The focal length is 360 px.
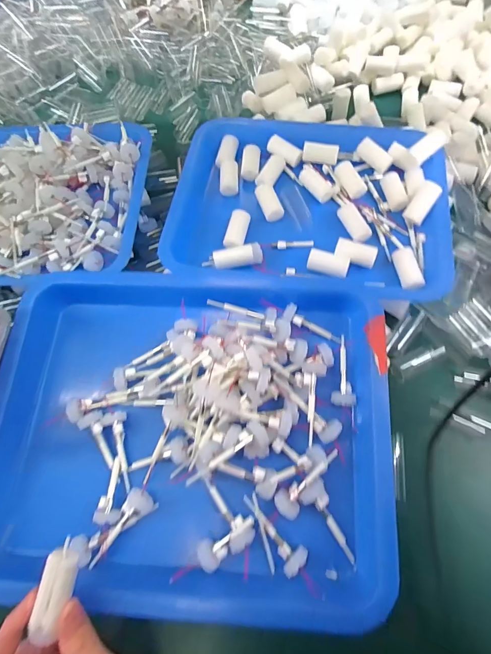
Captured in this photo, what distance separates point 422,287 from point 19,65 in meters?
0.617

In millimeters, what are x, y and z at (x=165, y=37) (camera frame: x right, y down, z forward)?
(-117, -428, 532)

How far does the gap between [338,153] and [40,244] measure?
13.61 inches

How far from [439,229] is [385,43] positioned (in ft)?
1.100

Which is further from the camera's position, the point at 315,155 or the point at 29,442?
the point at 315,155

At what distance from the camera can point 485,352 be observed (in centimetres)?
32.3

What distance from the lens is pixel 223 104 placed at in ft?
1.579

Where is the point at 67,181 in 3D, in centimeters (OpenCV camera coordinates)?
(-19.8, -16.4, 41.5)

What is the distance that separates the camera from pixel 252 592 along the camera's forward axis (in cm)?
27.5

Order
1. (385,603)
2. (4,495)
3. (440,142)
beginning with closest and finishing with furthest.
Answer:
(385,603) → (4,495) → (440,142)

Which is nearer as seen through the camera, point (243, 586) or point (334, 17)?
point (243, 586)

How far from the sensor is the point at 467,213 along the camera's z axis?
39.4 centimetres

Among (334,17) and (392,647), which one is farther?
(334,17)

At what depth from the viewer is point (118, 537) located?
0.985ft

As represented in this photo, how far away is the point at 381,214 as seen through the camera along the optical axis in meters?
0.380

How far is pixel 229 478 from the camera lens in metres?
0.305

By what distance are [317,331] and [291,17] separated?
0.500 m

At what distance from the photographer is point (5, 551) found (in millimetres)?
298

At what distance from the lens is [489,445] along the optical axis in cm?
31.2

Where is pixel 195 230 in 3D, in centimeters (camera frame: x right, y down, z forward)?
(-5.2, -10.2, 38.3)

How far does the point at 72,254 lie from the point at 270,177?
0.226 metres

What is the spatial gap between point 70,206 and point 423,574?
47.3 cm

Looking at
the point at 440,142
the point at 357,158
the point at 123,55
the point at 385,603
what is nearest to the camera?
the point at 385,603
